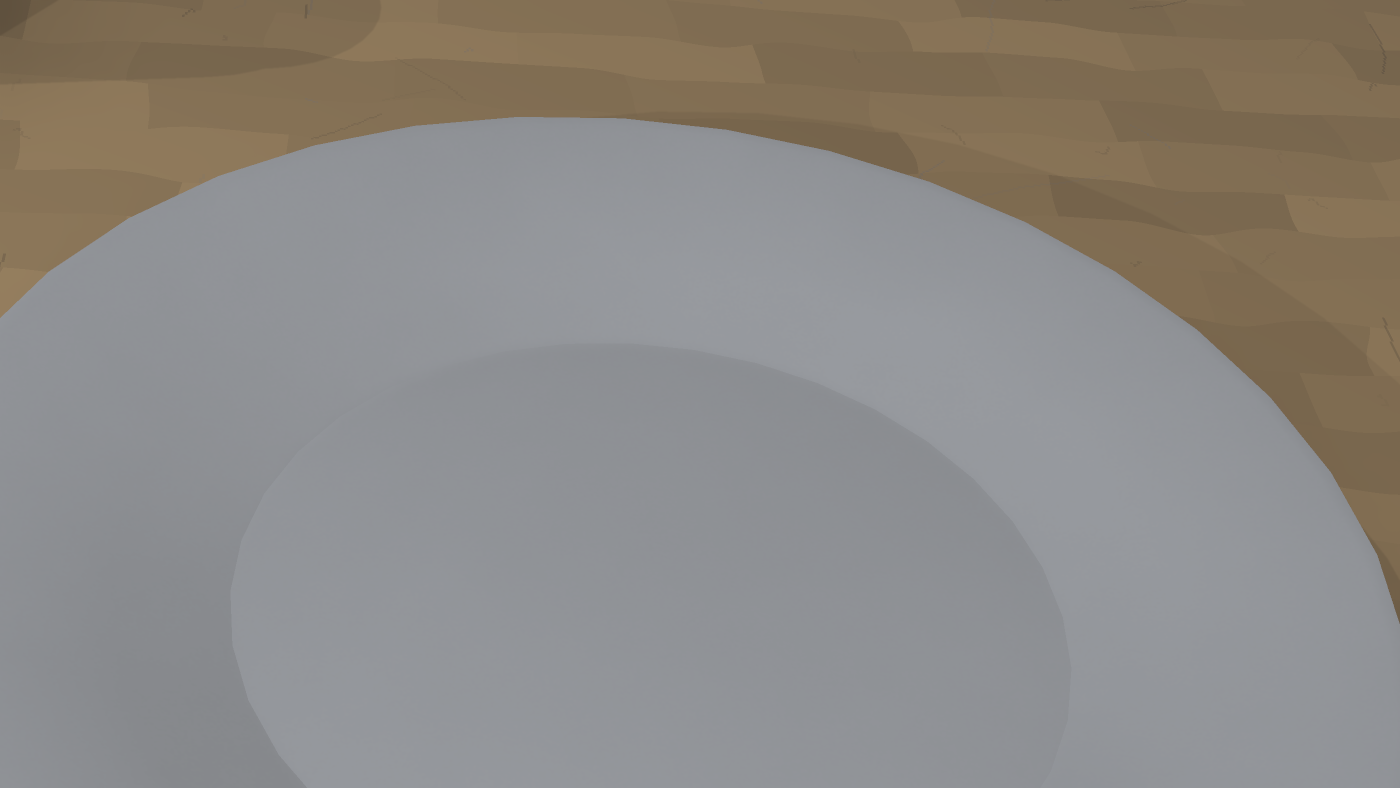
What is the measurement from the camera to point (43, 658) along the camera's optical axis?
1.230 feet

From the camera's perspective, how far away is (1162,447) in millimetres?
453

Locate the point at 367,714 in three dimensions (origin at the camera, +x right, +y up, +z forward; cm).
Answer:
(-5.4, -5.2, 38.9)

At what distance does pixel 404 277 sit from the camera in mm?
470

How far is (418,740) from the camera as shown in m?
0.386

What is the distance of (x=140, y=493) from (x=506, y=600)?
66mm

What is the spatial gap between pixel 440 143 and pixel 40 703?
16.5 centimetres

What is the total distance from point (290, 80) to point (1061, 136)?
18.0cm

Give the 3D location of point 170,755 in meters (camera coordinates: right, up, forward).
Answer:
(-0.082, -0.056, 0.370)

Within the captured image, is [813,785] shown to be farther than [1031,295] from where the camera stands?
No

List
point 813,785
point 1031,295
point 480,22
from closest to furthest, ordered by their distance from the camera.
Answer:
point 813,785, point 1031,295, point 480,22

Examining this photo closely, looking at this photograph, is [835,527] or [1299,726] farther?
[835,527]

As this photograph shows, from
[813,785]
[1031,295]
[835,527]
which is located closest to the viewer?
[813,785]

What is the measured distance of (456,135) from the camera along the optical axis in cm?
49.1

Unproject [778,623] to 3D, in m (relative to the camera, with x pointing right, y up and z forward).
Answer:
(0.014, -0.040, 0.418)

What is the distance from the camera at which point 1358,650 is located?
40.8cm

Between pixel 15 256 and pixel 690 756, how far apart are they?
18.2 cm

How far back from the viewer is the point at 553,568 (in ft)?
1.381

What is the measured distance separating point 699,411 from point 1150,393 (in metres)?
0.088

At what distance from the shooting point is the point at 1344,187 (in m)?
0.562

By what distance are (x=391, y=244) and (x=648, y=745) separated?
0.131 m

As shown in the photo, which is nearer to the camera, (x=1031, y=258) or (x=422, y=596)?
(x=422, y=596)

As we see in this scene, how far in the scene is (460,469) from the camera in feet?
1.437
